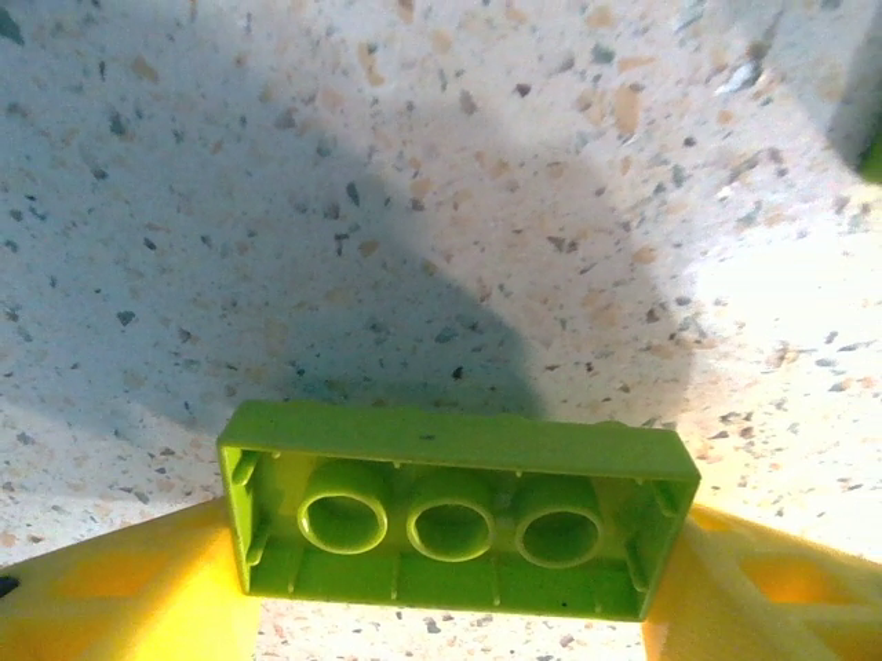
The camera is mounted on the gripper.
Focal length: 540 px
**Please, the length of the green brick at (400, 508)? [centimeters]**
roughly 7 cm

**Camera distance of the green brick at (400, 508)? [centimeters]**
roughly 8 cm

